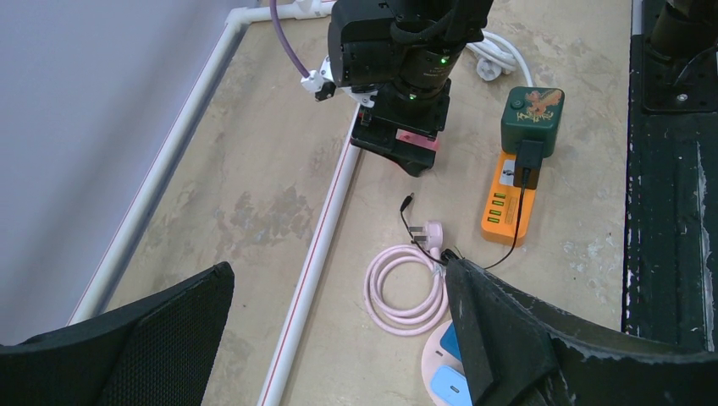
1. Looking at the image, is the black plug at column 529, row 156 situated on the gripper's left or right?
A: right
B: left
A
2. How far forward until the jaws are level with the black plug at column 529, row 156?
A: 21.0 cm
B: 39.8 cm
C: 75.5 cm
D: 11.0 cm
A
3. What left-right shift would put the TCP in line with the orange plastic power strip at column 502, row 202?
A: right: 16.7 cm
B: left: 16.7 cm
A
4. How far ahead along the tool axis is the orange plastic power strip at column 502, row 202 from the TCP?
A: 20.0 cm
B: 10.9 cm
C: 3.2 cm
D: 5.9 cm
A
